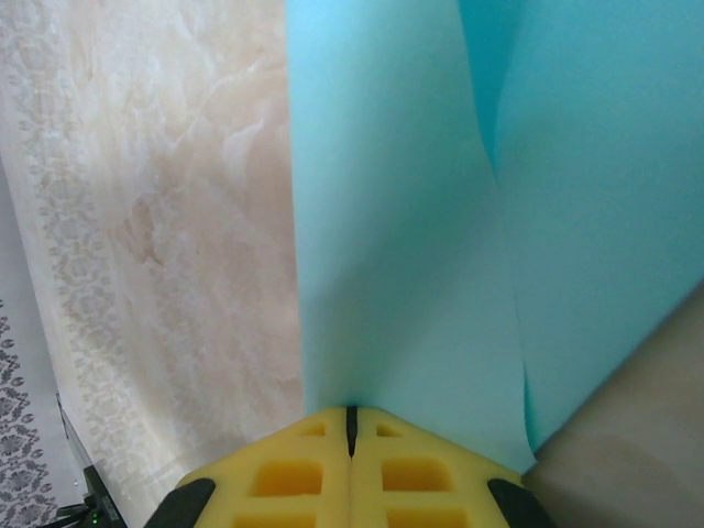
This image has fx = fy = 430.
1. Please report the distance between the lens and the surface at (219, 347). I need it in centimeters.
Looks like 14.7 cm.
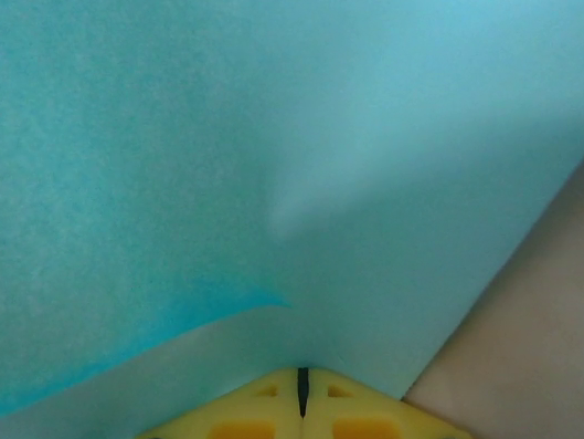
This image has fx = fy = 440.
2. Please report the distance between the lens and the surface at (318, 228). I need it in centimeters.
Looks like 6.4 cm.
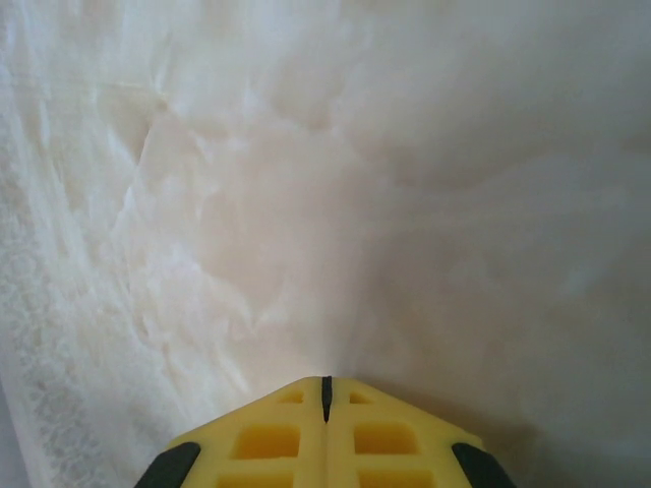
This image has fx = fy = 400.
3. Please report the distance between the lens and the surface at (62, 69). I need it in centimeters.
Looks like 17.6 cm.
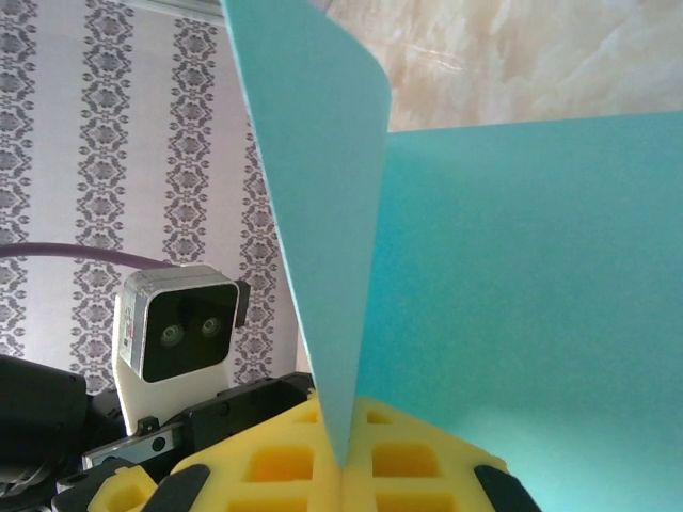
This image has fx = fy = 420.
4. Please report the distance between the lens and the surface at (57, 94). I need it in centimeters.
Looks like 66.5 cm.
